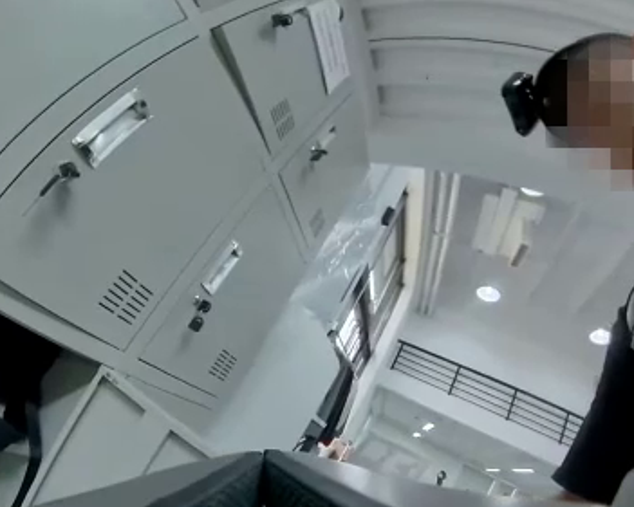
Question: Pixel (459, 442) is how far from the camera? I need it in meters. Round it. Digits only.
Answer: 4.87

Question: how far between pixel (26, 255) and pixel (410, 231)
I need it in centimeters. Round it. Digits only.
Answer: 534

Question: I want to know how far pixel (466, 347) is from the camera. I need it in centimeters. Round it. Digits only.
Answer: 584

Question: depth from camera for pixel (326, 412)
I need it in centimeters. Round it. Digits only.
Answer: 194

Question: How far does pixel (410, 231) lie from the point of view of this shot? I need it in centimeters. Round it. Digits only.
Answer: 512

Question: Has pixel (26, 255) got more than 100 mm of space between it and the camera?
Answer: Yes

